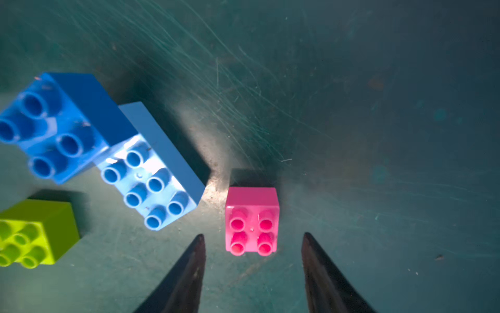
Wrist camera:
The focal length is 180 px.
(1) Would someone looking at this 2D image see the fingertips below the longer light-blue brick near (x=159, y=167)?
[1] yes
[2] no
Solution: 1
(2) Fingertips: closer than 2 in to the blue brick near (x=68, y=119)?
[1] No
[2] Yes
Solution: 1
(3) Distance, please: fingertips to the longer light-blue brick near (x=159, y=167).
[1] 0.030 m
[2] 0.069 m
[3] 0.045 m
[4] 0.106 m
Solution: 2
